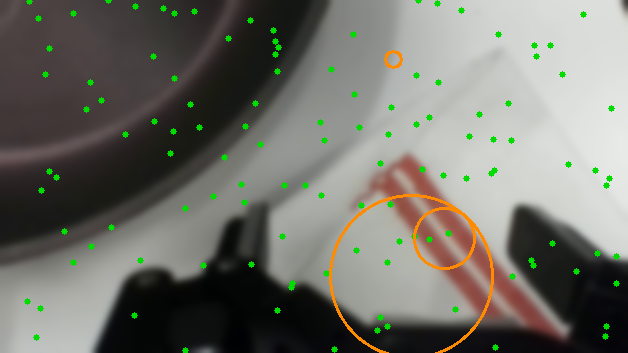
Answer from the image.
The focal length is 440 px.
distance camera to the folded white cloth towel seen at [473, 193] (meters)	0.238
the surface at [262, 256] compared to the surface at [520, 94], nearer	surface at [262, 256]
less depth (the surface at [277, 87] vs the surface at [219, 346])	surface at [219, 346]
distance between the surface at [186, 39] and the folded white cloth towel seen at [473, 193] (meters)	0.168
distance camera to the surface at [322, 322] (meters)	0.087
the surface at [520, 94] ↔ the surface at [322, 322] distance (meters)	0.203
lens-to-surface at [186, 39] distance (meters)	0.214
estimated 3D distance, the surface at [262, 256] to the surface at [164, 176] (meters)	0.060
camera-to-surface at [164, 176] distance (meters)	0.165
